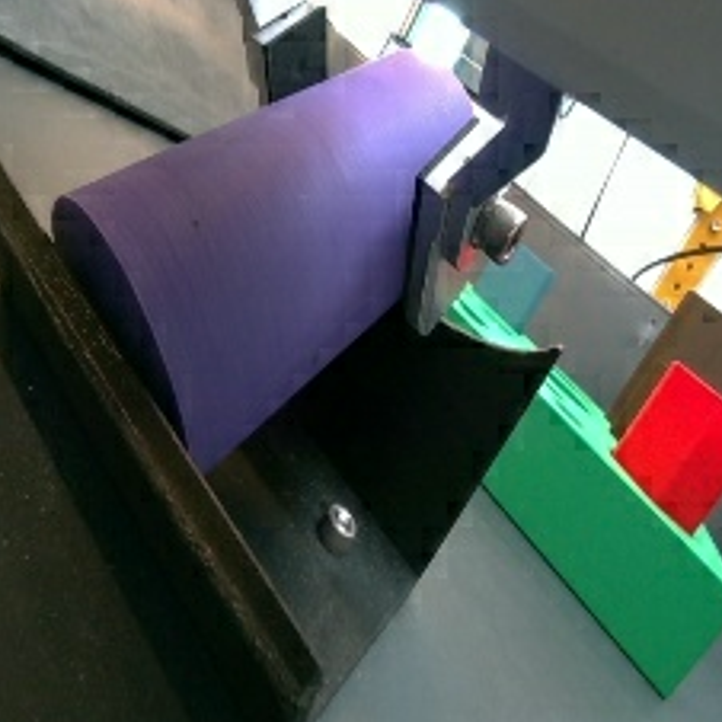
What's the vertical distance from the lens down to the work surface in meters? 0.081 m
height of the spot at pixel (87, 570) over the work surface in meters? 0.000 m
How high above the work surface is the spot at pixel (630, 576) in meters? 0.024 m
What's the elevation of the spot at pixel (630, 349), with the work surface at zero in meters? 0.099 m
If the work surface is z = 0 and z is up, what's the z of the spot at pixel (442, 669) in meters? 0.000 m
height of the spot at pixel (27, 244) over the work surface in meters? 0.036 m
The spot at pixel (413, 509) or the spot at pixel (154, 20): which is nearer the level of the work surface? The spot at pixel (413, 509)
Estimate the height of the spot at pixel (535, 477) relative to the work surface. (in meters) 0.022 m
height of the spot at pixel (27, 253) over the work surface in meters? 0.035 m
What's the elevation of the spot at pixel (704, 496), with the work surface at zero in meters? 0.066 m
